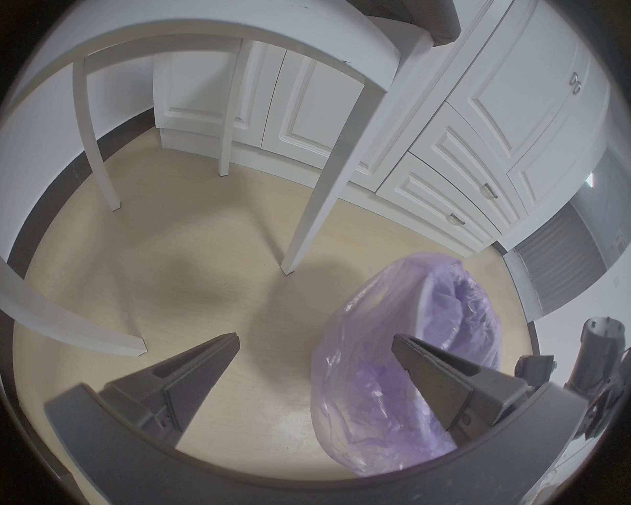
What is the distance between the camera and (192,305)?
265 millimetres

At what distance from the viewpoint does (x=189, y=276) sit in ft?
0.945

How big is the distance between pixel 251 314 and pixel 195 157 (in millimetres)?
555

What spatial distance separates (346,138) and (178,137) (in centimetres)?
61.8

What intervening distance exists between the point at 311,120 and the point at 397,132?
0.787 feet

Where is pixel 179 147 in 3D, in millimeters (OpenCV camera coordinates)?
(-478, -373, 439)

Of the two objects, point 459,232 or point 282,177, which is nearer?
point 282,177

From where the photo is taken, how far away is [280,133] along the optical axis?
1.366 ft

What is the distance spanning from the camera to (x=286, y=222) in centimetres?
45.4

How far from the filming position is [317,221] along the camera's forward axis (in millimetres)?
239

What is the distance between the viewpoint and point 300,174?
54.1cm

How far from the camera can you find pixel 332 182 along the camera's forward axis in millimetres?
185

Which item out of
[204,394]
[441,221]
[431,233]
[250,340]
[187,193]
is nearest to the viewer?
[204,394]

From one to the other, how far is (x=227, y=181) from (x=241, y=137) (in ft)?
0.458

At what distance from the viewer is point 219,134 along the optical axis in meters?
0.411

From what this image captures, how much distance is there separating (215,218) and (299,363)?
0.375m

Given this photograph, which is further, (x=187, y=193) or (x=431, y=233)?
(x=431, y=233)

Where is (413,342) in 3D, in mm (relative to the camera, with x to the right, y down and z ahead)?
(54, 49, 78)

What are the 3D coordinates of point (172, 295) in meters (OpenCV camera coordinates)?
(-0.268, 0.079, 0.257)

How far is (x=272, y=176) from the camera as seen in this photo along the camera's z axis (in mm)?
540

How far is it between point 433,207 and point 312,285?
56.3cm

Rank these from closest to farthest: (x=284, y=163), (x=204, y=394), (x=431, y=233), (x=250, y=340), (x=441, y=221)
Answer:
(x=204, y=394)
(x=250, y=340)
(x=284, y=163)
(x=441, y=221)
(x=431, y=233)
